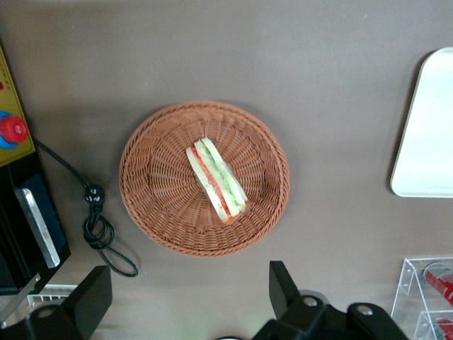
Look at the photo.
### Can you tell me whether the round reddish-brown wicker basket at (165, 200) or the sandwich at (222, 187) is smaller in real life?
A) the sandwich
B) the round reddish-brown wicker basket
A) the sandwich

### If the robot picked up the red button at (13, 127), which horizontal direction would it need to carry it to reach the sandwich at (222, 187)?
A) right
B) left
A) right

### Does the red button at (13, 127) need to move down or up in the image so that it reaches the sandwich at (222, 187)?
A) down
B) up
A) down

